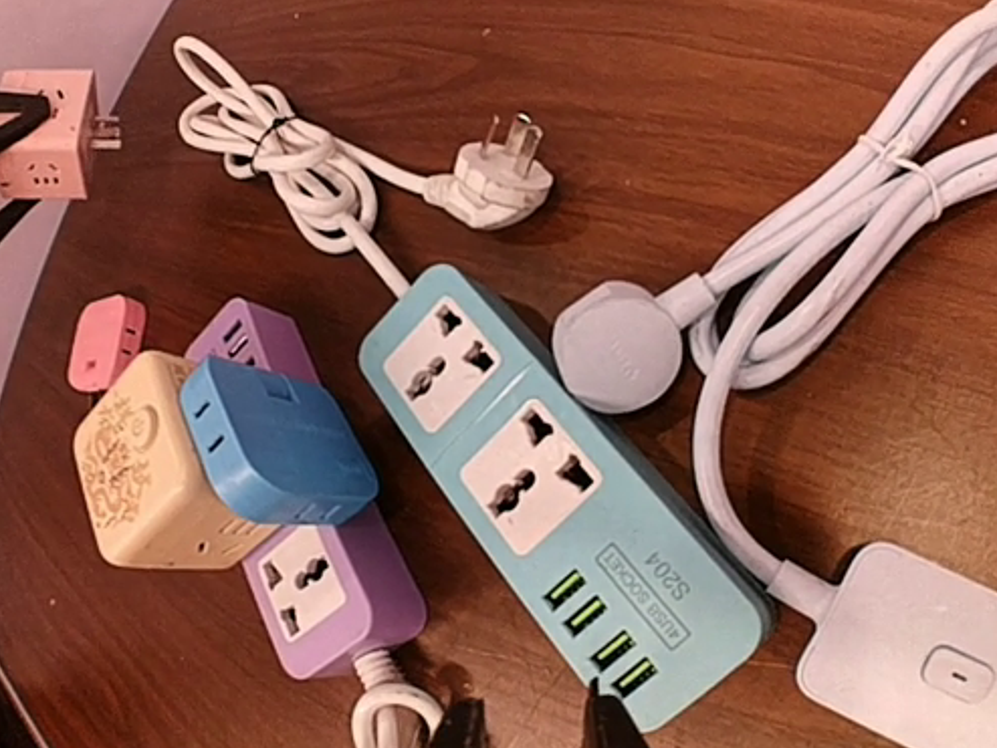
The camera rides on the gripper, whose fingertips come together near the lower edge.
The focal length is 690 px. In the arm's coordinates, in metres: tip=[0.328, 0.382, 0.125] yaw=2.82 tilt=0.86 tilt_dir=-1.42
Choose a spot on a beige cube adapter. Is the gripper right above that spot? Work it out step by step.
Beige cube adapter: pixel (156, 509)
Spot straight below the gripper: (682, 666)
Error right in the image: about -0.136 m
Error up in the image: about 0.041 m
Image right, in the arm's axes = (cos(yaw), sin(yaw)) = (cos(2.82), sin(2.82)) = (-0.949, 0.316)
Image up, in the arm's axes = (-sin(yaw), cos(yaw)) = (-0.316, -0.949)
Move = error right * image right + error up * image up = -0.136 * (-0.949, 0.316) + 0.041 * (-0.316, -0.949) = (0.116, -0.082) m
Goal = tip + move = (0.328, 0.382) + (0.116, -0.082) = (0.444, 0.300) m
Length of the move = sqrt(0.116^2 + (-0.082)^2) = 0.142 m
Lined up (within 0.02 m)? 0.142 >= 0.02, so no
